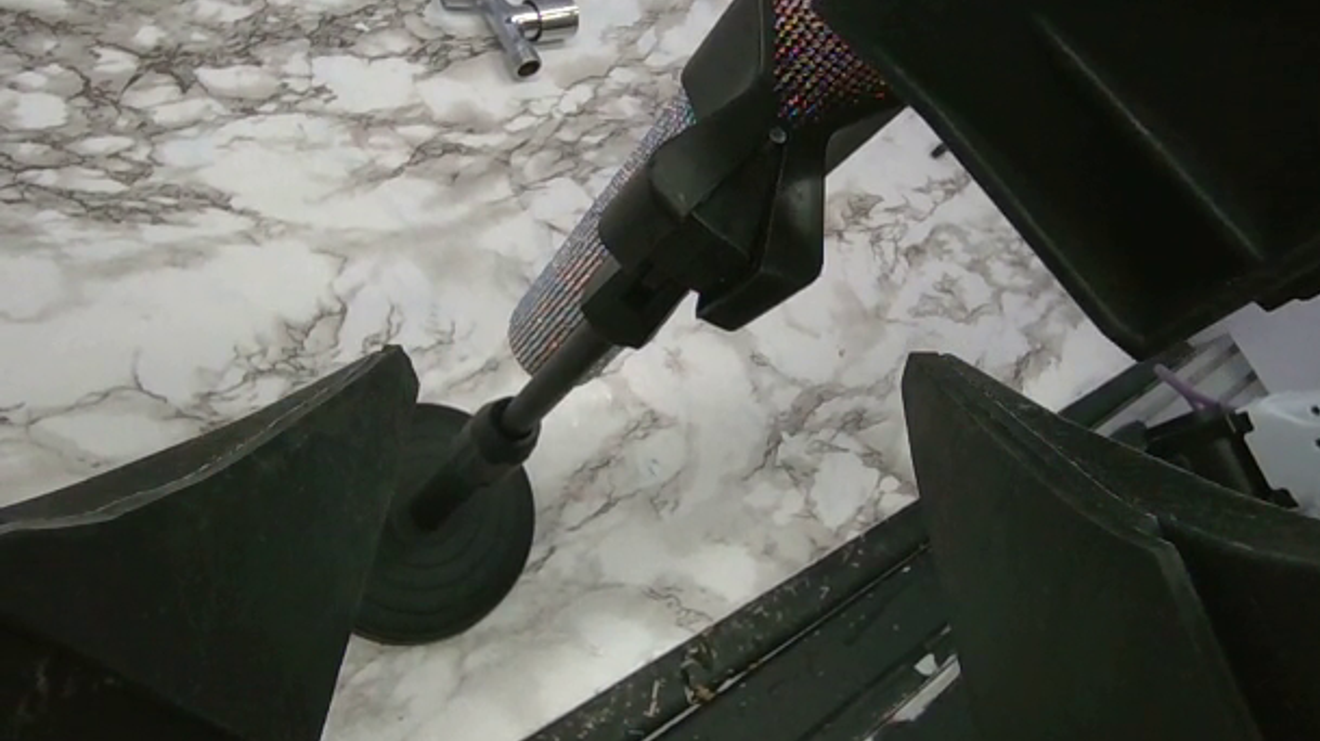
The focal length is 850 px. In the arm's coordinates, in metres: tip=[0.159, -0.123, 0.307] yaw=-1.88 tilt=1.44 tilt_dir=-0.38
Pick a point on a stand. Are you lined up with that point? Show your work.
Stand: at (727, 200)
Going straight down, the gripper lands at: (367, 620)
Error right in the picture ≈ 0.004 m
Error up in the picture ≈ 0.029 m
Picture right, in the arm's axes = (cos(yaw), sin(yaw)) = (cos(-1.88), sin(-1.88)) = (-0.304, -0.953)
Picture up, in the arm's axes = (-sin(yaw), cos(yaw)) = (0.953, -0.304)
Move = error right × picture right + error up × picture up = 0.004 × (-0.304, -0.953) + 0.029 × (0.953, -0.304) = (0.026, -0.013) m
Goal = tip + move = (0.159, -0.123) + (0.026, -0.013) = (0.185, -0.136) m
Distance to move = √(0.026² + (-0.013)²) = 0.029 m
Lined up (within 0.02 m)? 0.029 ≥ 0.02, so no
